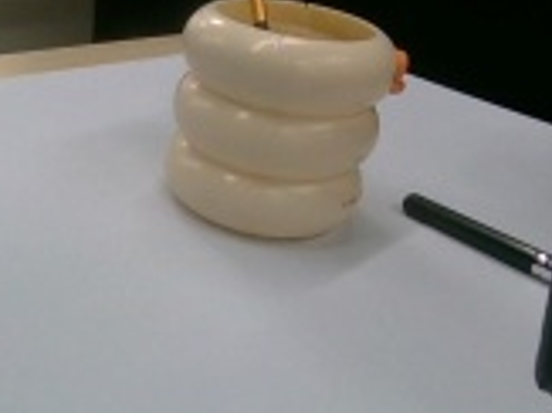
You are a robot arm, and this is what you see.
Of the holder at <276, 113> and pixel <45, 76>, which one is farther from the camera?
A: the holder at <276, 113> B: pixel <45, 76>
B
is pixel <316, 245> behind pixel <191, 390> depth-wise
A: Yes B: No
A
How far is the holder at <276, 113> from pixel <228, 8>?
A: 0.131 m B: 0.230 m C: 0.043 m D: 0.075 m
D
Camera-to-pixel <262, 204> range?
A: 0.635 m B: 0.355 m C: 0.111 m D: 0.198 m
B
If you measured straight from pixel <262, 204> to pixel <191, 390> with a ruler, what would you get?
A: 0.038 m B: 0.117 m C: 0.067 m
B
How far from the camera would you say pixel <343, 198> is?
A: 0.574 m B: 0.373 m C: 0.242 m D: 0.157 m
B
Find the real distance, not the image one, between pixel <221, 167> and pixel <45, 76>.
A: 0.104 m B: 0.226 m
B
